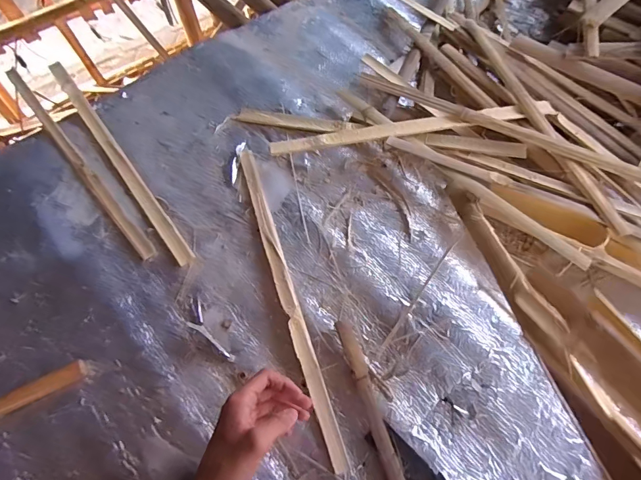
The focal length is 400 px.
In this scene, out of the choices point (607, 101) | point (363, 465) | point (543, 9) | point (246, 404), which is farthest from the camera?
point (543, 9)

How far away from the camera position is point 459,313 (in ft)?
1.927

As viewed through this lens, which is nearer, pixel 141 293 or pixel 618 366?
pixel 618 366

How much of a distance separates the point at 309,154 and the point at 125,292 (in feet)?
1.214

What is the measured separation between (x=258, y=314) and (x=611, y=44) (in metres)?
0.811

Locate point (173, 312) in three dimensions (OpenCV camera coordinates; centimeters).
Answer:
(-21.4, 10.6, 59.8)

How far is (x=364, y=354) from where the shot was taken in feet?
1.865

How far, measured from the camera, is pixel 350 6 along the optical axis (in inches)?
35.64

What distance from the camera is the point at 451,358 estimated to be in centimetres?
56.2

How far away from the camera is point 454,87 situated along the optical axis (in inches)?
30.27

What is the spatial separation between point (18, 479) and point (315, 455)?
1.189 ft

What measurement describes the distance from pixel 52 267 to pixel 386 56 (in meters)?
0.721

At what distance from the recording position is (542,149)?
0.679 metres

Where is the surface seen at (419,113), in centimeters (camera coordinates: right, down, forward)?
(18.7, -23.8, 75.3)

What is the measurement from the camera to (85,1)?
1178 millimetres

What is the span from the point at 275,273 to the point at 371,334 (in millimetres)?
170

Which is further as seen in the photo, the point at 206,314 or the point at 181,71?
the point at 181,71

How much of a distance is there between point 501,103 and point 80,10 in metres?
1.217

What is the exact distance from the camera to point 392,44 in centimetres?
84.9

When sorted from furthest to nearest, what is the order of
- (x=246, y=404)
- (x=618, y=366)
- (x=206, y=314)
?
(x=206, y=314), (x=246, y=404), (x=618, y=366)

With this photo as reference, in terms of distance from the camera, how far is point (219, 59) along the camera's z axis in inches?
32.42

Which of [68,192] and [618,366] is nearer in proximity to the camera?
[618,366]

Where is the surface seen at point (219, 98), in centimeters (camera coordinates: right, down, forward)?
(-18.9, -26.8, 76.8)
